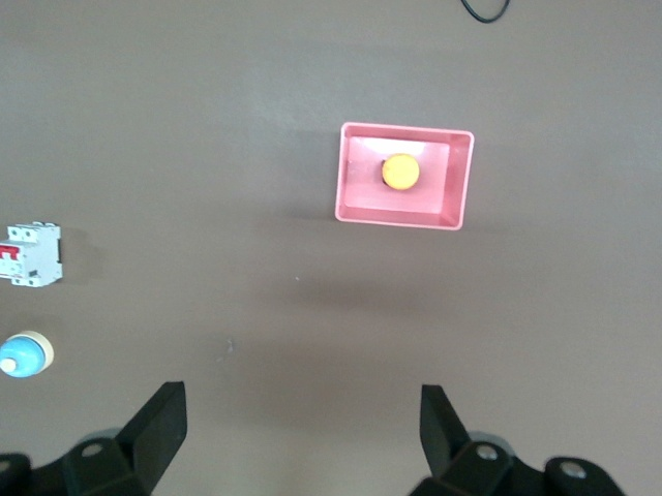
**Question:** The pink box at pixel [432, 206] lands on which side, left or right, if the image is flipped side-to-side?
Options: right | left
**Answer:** left

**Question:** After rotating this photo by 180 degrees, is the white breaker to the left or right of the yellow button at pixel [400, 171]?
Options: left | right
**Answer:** right

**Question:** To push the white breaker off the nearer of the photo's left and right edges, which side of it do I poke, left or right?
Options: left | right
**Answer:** right

